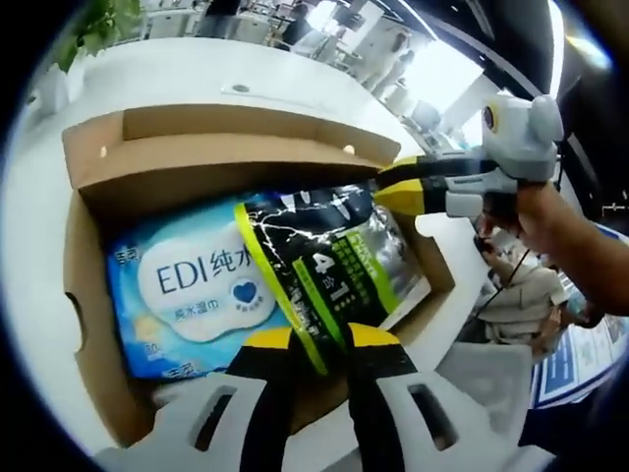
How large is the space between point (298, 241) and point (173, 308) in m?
0.098

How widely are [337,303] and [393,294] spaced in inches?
2.32

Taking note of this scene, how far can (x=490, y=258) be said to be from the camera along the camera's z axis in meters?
0.530

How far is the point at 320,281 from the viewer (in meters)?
0.132

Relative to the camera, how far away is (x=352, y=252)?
0.157 metres

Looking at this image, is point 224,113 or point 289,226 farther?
point 224,113

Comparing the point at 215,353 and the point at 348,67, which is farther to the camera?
the point at 348,67

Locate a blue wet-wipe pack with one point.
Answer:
(197, 285)

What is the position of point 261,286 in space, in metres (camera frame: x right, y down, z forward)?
(-0.041, 0.036, 0.135)

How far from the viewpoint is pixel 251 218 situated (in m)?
0.125

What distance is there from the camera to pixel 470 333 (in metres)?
0.645

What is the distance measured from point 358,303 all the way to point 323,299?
0.092 feet

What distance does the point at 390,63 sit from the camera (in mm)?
2365

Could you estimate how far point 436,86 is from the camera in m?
3.333

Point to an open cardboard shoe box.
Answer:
(98, 168)

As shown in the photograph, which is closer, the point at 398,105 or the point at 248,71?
the point at 248,71

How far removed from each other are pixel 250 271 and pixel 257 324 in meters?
0.036

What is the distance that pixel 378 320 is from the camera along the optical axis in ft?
0.471

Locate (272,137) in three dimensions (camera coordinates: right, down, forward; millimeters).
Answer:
(-69, -135, 261)
